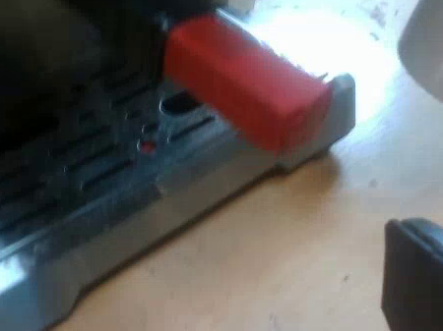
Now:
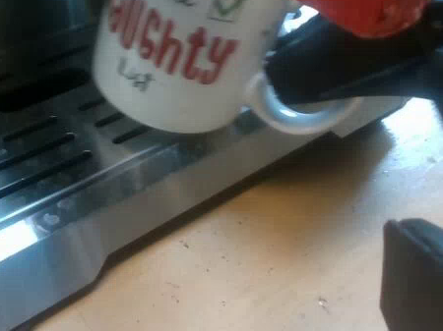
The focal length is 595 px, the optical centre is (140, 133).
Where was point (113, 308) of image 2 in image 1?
out of view
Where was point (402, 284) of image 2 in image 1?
on the gripper
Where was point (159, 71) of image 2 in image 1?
moved
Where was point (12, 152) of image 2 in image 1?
out of view
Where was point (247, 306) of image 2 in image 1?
[206, 328]
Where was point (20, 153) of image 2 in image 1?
out of view
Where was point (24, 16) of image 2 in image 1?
out of view
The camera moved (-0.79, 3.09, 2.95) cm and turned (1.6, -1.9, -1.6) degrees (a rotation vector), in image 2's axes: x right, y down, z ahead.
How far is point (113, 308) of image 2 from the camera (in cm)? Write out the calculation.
Match in image 1: out of view, so can't triangulate
Estimated depth ≈ 27.1 cm
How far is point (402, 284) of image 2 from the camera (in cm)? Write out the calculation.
Match in image 1: it moves with the camera, so can't triangulate
Estimated depth ≈ 11.1 cm
